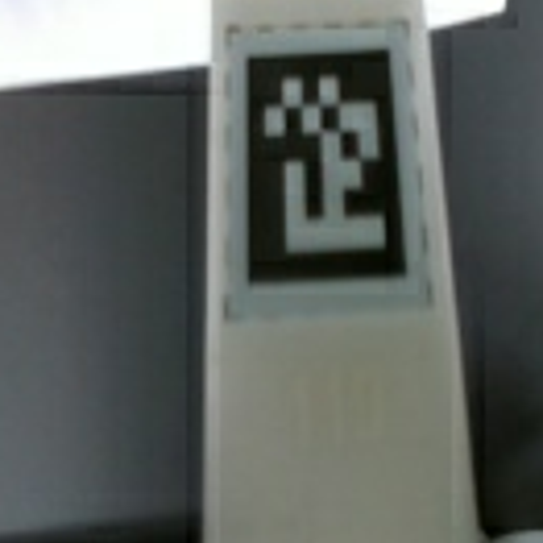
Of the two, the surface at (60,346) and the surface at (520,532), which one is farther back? The more distant is the surface at (520,532).
